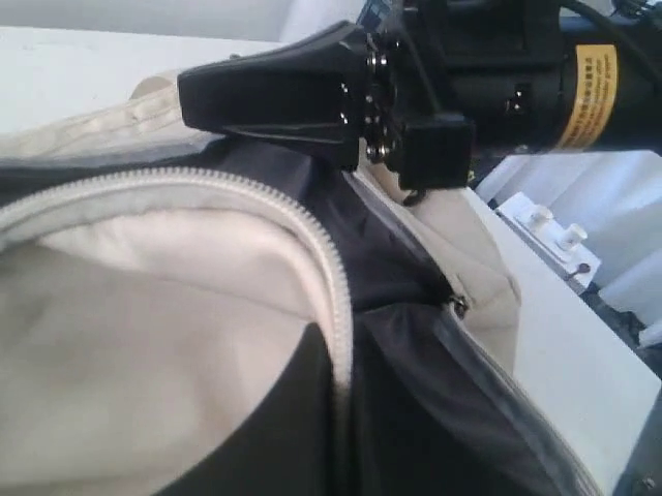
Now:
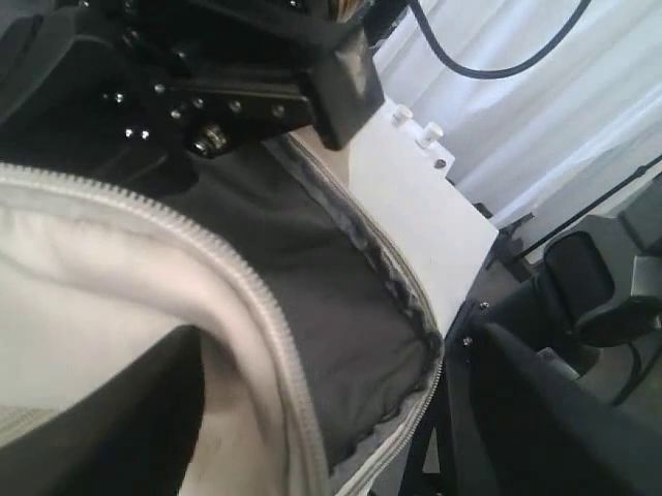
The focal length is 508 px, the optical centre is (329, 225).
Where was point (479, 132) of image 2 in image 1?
[630, 236]
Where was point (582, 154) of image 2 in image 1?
out of view
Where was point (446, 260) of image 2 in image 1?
[603, 421]
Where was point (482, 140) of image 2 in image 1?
[634, 244]
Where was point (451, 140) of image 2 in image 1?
[598, 243]
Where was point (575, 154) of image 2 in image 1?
out of view
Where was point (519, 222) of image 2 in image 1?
out of view
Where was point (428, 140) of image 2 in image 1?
[570, 242]
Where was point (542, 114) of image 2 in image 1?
out of view
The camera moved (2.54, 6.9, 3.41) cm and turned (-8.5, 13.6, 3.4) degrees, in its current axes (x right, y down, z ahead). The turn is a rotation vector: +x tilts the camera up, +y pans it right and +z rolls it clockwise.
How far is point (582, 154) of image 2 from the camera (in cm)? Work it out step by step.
Same point in image 1: out of view, so can't triangulate
Depth by eye ≈ 216.8 cm
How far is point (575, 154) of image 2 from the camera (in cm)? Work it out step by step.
Same point in image 1: out of view, so can't triangulate
Depth by eye ≈ 218.0 cm
